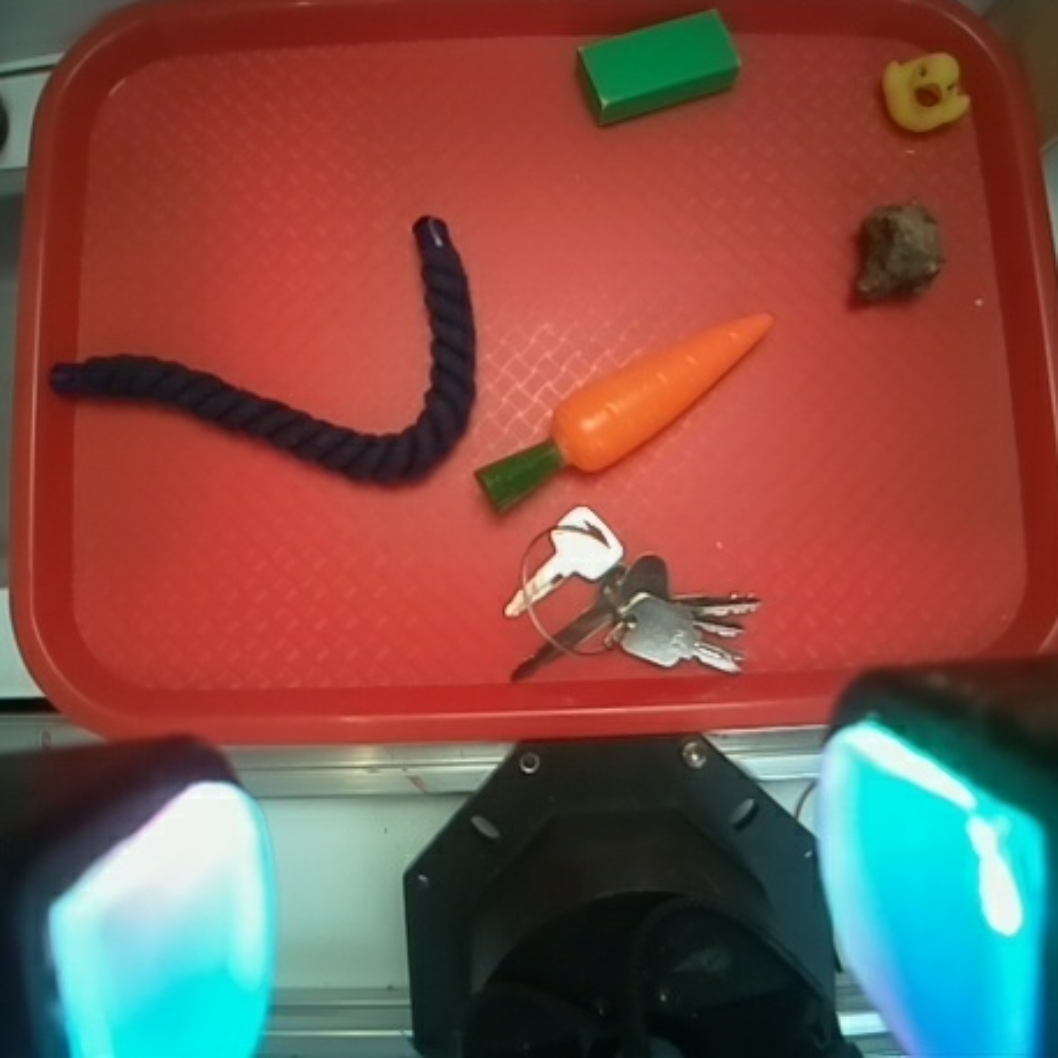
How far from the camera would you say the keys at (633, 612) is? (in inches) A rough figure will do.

It's about 11 in away.

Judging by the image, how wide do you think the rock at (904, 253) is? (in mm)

Best guess: 32 mm.

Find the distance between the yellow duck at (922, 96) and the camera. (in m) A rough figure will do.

I'd estimate 0.30 m.

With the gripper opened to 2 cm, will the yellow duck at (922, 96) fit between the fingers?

Nope

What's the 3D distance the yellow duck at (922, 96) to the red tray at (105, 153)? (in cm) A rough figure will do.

About 34 cm, straight-line.

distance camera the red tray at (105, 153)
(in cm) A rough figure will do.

Roughly 31 cm.

